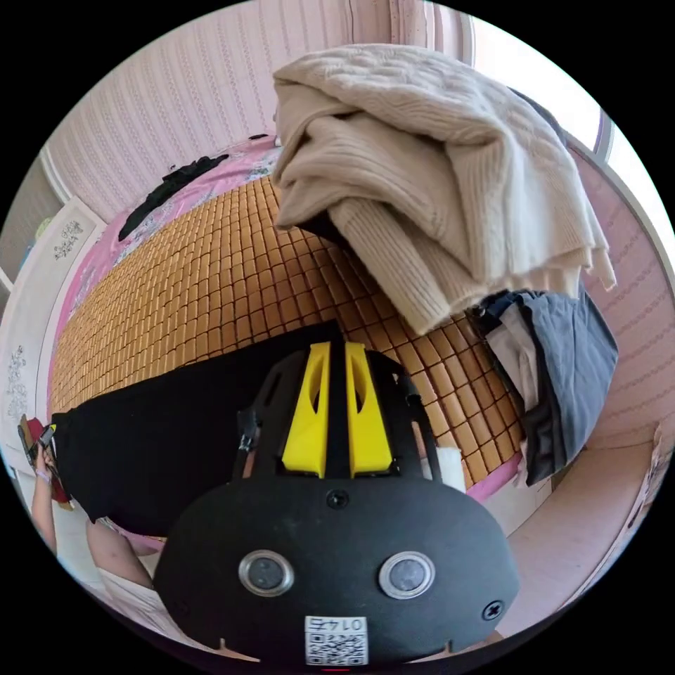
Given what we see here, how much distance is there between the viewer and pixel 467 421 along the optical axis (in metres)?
0.225

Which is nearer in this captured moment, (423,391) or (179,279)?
(423,391)

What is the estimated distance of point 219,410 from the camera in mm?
241

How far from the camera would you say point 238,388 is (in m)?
0.253

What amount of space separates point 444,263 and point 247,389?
0.264 m

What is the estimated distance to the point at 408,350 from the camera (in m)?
0.267

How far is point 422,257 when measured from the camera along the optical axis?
3.55 inches

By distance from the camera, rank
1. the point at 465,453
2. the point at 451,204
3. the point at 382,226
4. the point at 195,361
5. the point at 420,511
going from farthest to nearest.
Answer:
the point at 195,361
the point at 465,453
the point at 382,226
the point at 451,204
the point at 420,511

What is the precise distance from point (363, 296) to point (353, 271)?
0.055 metres

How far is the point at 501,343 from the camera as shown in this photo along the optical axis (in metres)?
0.219

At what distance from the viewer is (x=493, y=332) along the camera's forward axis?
230 mm

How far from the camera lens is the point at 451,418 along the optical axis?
229mm

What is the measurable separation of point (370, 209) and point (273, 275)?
28.0cm

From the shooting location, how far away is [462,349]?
0.260 metres

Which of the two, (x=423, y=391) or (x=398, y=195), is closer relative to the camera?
(x=398, y=195)

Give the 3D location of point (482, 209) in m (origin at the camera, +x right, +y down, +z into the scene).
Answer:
(0.066, -0.062, 0.063)

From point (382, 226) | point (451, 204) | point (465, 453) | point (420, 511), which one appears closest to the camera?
point (420, 511)

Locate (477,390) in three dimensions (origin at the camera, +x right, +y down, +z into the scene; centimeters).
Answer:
(19.8, 6.6, 23.7)

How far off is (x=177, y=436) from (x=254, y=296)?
0.872 feet

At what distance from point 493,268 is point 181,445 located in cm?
39.7

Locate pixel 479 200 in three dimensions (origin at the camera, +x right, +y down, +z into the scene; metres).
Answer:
(0.064, -0.065, 0.061)

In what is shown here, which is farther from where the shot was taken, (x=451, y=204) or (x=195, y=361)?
(x=195, y=361)

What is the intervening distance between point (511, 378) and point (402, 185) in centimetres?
28.7
